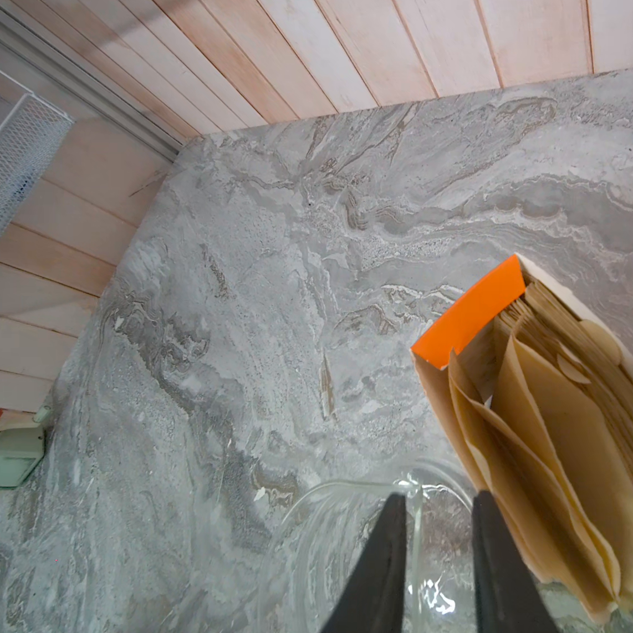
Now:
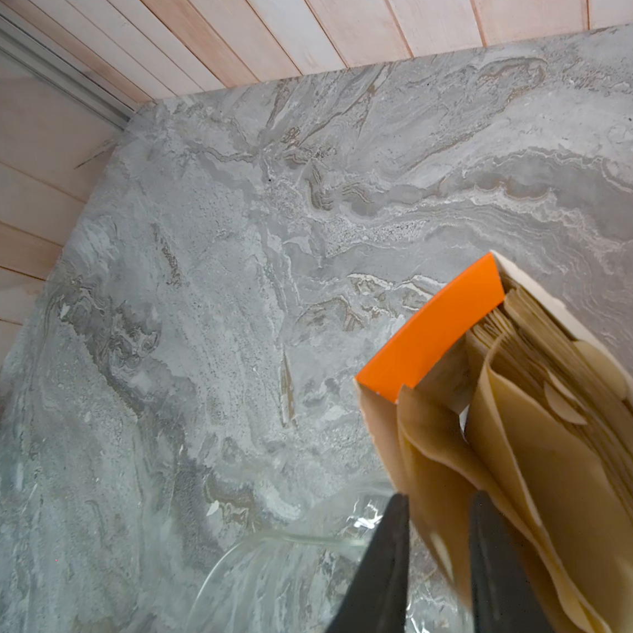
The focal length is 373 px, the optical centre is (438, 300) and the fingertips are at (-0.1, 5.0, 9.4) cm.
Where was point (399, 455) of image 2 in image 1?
[451, 410]
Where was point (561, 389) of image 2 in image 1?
[570, 357]
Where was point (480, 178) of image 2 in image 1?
[499, 201]
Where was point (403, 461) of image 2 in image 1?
[454, 414]
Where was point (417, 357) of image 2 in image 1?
[457, 334]
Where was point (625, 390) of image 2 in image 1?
[620, 357]
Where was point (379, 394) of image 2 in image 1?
[428, 362]
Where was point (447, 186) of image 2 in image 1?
[470, 208]
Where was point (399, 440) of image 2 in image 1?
[450, 395]
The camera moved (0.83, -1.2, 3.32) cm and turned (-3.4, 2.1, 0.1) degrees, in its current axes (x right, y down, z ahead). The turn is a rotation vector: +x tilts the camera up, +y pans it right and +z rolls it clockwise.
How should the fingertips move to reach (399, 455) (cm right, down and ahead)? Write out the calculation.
In image 1: (451, 410)
Lens distortion: small
With the camera's turn undone = (451, 410) rotated by (3.4, -2.1, -0.1) degrees = (437, 386)
Parallax in y = 386 - 455 = -69 px
Pixels from centre = 386 - 300 = 86 px
Depth = (focal length × move down - pixels from centre × move ahead) / parallax = (373 × (-1.2) - 86 × 3.32) / (-69) = (-447.6 - 285.52) / (-69) = -733.12 / (-69) = 10.6 cm
Right of the camera ≈ -1.1 cm
Down from the camera ≈ 4.2 cm
From the fingertips = (right, down, depth) - fingertips = (-1.1, 4.2, 10.6) - (-0.1, 5.0, 9.4) = (-1.0, -0.8, 1.2) cm
Between the fingers? maybe
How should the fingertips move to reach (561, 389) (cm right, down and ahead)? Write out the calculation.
In image 1: (570, 357)
Lens distortion: small
With the camera's turn undone = (570, 357) rotated by (3.4, -2.1, -0.1) degrees = (554, 334)
Parallax in y = 334 - 389 = -55 px
Pixels from centre = 334 - 300 = 34 px
Depth = (focal length × move down - pixels from centre × move ahead) / parallax = (373 × (-1.2) - 34 × 3.32) / (-55) = (-447.6 - 112.88) / (-55) = -560.48 / (-55) = 10.2 cm
Right of the camera = (x - centre x) × depth / focal length = (561 - 438) × 10.2 / 373 = 3.4 cm
Down from the camera = (y - centre y) × depth / focal length = (389 - 300) × 10.2 / 373 = 2.4 cm
From the fingertips = (right, down, depth) - fingertips = (3.4, 2.4, 10.2) - (-0.1, 5.0, 9.4) = (3.5, -2.6, 0.8) cm
Between the fingers? no
